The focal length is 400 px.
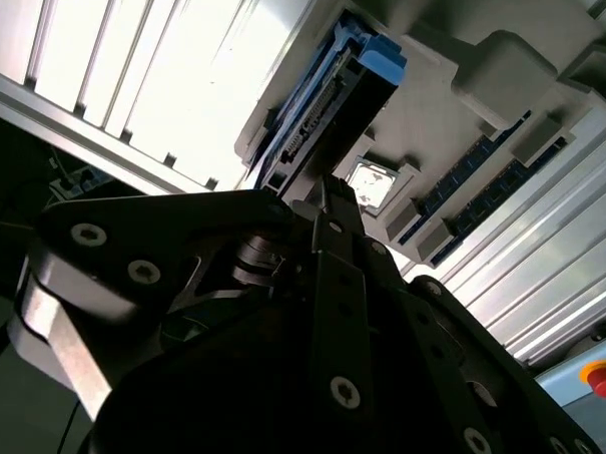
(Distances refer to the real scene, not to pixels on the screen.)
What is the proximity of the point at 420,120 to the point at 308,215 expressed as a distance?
20.6cm

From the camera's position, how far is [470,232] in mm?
320

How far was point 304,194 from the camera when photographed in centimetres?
17.2

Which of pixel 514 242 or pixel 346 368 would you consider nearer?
pixel 346 368

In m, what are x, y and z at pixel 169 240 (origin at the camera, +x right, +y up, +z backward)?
(-0.028, -0.003, -0.084)

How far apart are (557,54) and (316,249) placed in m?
0.27

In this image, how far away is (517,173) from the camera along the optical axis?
0.30 metres

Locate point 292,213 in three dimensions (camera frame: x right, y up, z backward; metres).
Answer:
(-0.003, 0.004, -0.119)

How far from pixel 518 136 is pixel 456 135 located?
4.7 cm

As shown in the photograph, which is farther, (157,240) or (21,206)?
(21,206)

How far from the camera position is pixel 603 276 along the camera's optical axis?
0.38m

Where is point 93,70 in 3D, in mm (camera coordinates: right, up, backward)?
(-159, 119, -296)

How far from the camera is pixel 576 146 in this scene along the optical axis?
0.32m

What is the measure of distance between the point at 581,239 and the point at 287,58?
30.3 cm

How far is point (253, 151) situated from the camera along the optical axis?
0.31m

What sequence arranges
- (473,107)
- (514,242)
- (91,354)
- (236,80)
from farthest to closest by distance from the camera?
(514,242) > (236,80) > (473,107) > (91,354)

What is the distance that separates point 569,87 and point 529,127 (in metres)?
0.04

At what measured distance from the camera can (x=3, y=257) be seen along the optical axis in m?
1.39

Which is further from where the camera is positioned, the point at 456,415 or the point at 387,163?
the point at 387,163

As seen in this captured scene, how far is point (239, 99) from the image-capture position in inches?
12.01

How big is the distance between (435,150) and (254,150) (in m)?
0.14

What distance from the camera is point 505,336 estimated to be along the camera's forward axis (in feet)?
1.40

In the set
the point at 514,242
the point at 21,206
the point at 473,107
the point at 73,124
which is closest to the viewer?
the point at 473,107
